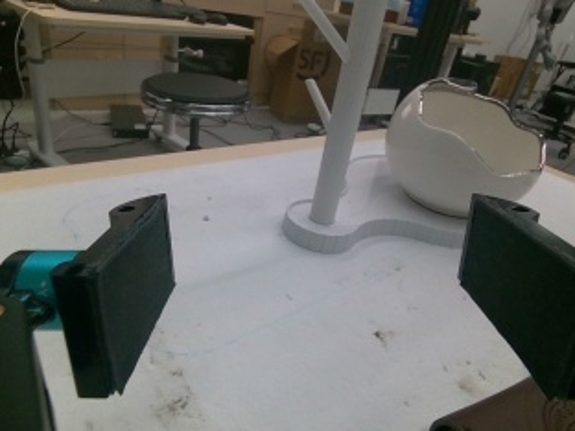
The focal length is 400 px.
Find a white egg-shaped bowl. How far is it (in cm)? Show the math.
Position in the image: (461, 153)
Endpoints: (393, 117), (527, 189)
Span in pixels = √((527 − 393)² + (189 − 117)²) = 152 px
Real span ≈ 12.4 cm
Distance from the camera = focal length × real span / span in pixels = 400 × 12.4 / 152 = 32.6 cm
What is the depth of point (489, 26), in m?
3.49
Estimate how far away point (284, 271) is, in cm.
27.4
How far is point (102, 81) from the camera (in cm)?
192.0
